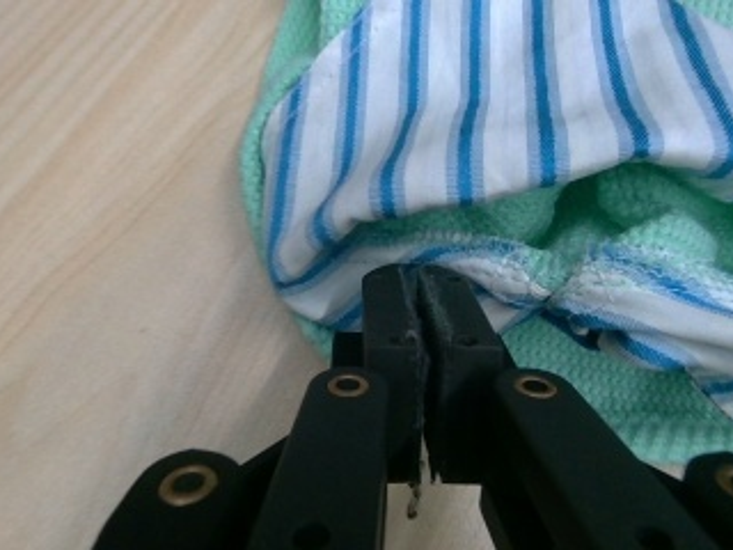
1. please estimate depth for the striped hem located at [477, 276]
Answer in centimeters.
10
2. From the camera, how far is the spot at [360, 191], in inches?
4
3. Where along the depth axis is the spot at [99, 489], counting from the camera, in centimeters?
11
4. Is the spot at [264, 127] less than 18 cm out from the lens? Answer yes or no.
Yes
